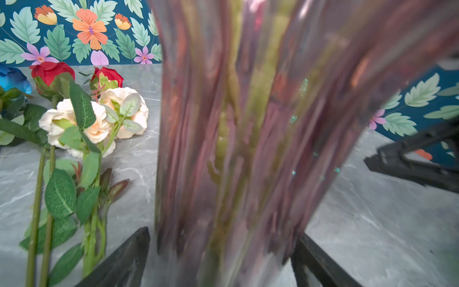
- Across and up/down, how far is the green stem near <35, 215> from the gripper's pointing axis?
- left: 18.3 centimetres / down: 4.3 centimetres
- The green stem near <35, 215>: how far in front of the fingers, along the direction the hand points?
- 5.4 centimetres
